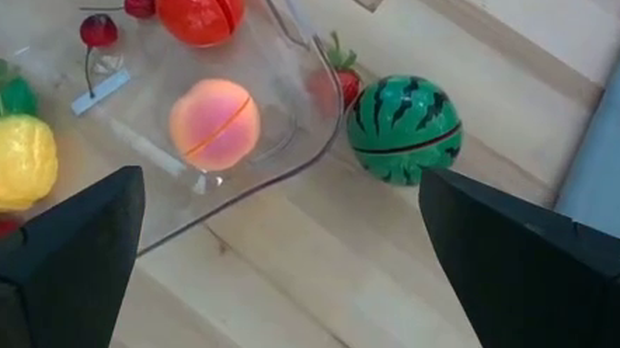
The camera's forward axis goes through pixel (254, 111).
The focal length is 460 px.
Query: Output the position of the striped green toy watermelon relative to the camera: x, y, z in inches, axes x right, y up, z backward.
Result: (3.1, -0.4, -9.3)
